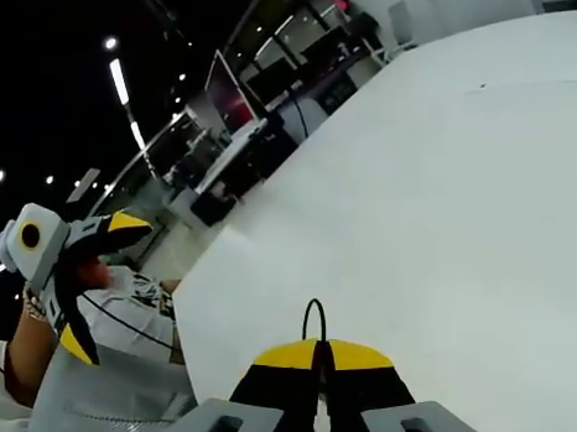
distance from camera to the surface at (170, 352)? Use inches.
20.9 inches
Depth of the surface at (485, 35) from the viewer? Use inches.
18.0 inches
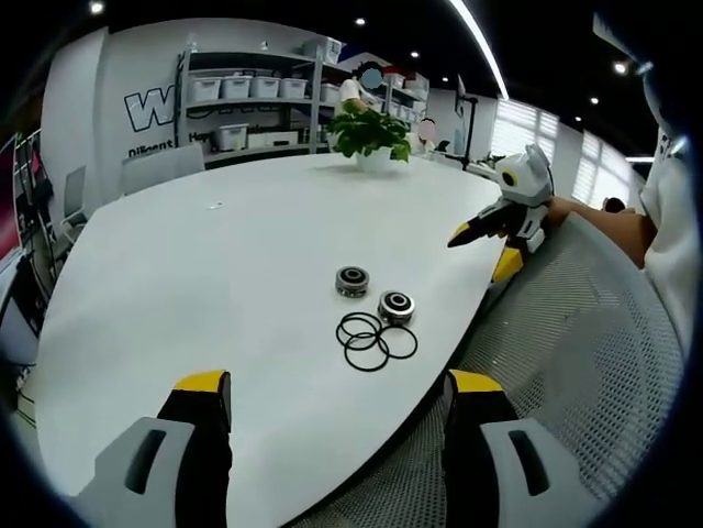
distance from camera to the surface at (380, 242)? Use inches.
16.1 inches
Depth of the surface at (346, 164) from the viewer? Use inches.
42.8 inches
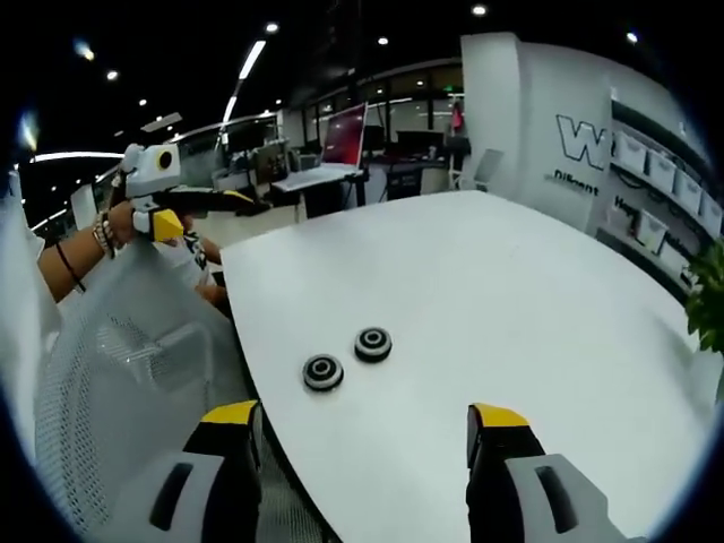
distance from camera to the surface at (281, 484)? Use inches.
6.0 inches
Depth of the surface at (208, 134) from the viewer? Use inches.
134.8 inches
